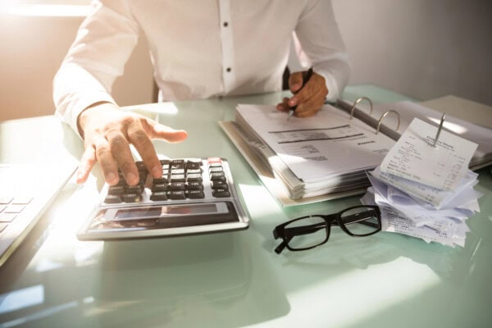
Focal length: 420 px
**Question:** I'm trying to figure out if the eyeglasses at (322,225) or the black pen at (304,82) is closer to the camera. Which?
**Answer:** the eyeglasses

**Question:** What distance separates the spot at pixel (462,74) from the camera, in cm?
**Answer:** 106.5 cm

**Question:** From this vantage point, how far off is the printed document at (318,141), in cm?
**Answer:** 61.9 cm

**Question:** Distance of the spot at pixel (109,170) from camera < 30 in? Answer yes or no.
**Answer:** yes

